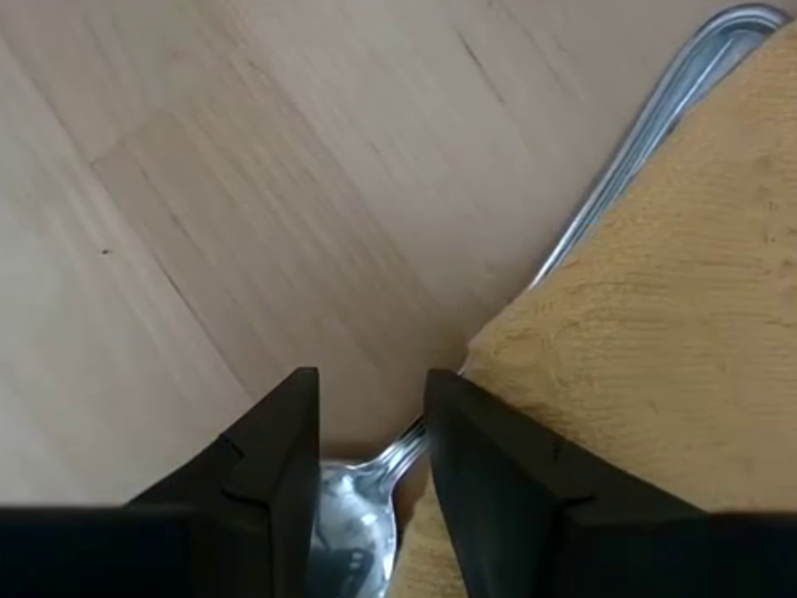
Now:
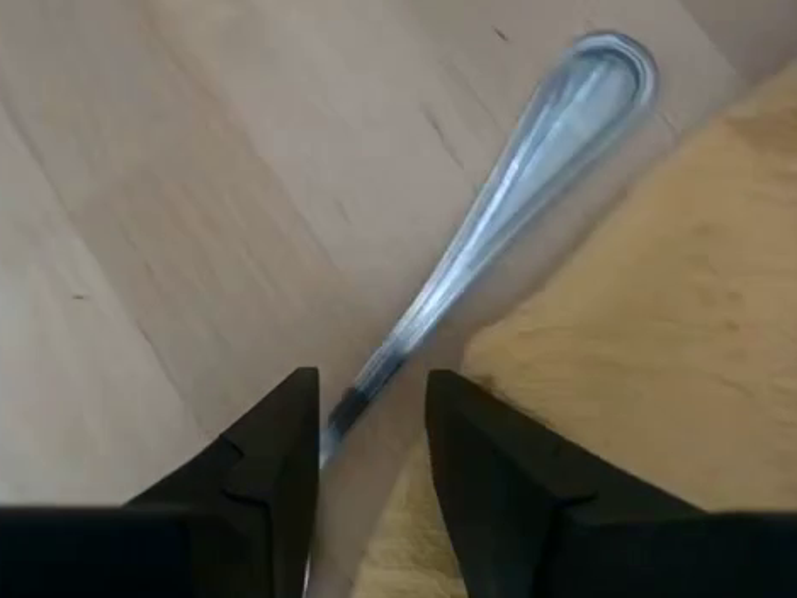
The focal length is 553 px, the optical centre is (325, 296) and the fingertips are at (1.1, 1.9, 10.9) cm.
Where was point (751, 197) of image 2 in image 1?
out of view
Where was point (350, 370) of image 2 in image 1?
[396, 328]
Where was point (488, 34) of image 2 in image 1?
out of view
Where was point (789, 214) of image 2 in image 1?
out of view
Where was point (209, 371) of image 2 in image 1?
[246, 324]
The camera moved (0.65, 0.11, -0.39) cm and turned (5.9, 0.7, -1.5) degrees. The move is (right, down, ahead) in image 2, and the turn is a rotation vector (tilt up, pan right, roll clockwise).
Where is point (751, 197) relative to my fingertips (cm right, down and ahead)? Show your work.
In image 1: out of view, so can't triangulate
Estimated depth ≈ 9.6 cm
Right of the camera = (x − centre x) × depth / focal length = (751 − 325) × 9.6 / 553 = 7.4 cm
Down from the camera = (y − centre y) × depth / focal length = (197 − 296) × 9.6 / 553 = -1.7 cm
From the fingertips = (right, down, depth) − fingertips = (7.4, -1.7, 9.6) − (1.1, 1.9, 10.9) = (6.3, -3.6, -1.3) cm
Between the fingers? no
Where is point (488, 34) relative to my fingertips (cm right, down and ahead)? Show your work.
In image 1: out of view, so can't triangulate
Estimated depth ≈ 12.1 cm
Right of the camera = (x − centre x) × depth / focal length = (488 − 325) × 12.1 / 553 = 3.6 cm
Down from the camera = (y − centre y) × depth / focal length = (34 − 296) × 12.1 / 553 = -5.7 cm
From the fingertips = (right, down, depth) − fingertips = (3.6, -5.7, 12.1) − (1.1, 1.9, 10.9) = (2.5, -7.6, 1.2) cm
Between the fingers? no
